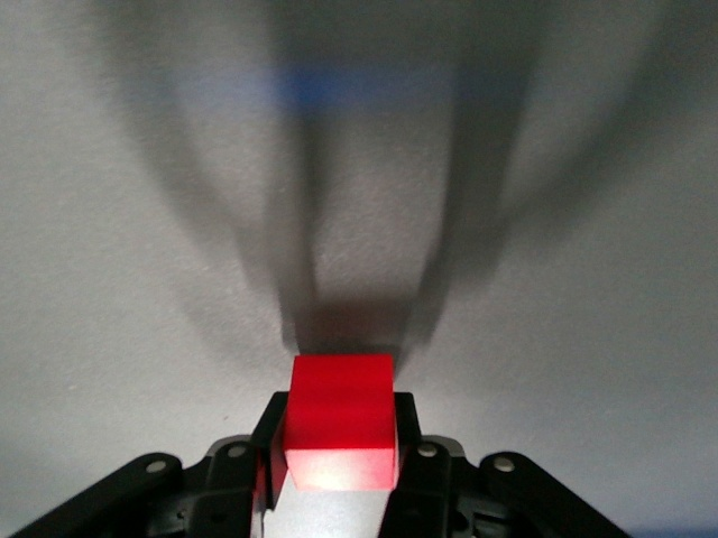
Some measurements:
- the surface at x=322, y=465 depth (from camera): 0.14m.
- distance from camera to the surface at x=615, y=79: 0.09m.
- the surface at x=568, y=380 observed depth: 0.18m.
